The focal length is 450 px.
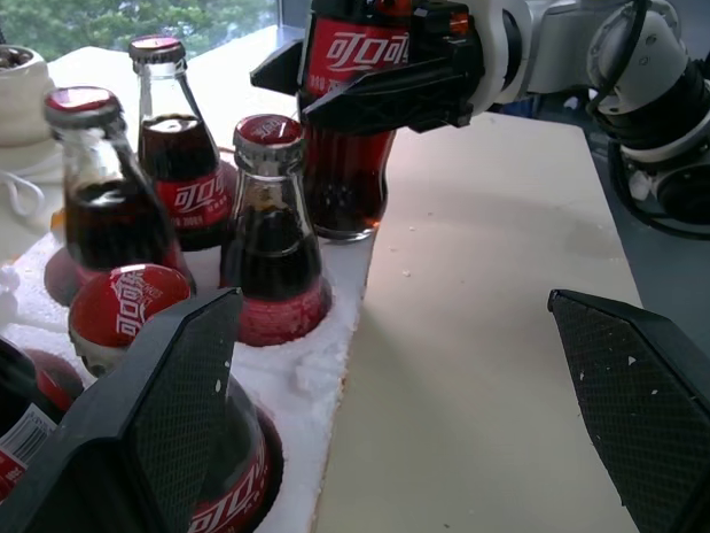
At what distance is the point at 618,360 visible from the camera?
77 mm

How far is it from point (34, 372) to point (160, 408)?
0.122m

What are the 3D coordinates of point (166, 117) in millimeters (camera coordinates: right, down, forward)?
(-104, -82, 248)

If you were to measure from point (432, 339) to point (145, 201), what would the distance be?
0.211 m

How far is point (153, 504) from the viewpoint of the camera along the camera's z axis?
0.061m

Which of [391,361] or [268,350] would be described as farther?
[391,361]

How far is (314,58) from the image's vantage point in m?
0.210

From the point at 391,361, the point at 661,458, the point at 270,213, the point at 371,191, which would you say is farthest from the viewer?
the point at 391,361

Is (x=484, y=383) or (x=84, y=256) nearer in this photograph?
(x=84, y=256)

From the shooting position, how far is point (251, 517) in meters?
0.148

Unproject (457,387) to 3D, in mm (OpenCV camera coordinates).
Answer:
(67, 80, 297)

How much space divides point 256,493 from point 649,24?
29.6cm

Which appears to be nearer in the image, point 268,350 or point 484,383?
point 268,350

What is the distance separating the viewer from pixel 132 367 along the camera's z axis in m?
0.065

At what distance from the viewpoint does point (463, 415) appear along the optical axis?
0.282m

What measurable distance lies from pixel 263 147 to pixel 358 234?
0.097m

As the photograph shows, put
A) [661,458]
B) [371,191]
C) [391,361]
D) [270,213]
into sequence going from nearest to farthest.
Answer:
1. [661,458]
2. [270,213]
3. [371,191]
4. [391,361]

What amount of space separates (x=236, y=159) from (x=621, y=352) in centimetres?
14.3

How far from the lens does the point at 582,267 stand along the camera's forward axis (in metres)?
0.404

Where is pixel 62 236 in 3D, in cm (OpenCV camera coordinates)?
(-15.7, -1.6, 24.1)

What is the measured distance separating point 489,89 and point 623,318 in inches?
6.97

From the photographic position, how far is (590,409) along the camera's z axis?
0.086 m

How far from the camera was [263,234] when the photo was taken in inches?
7.28
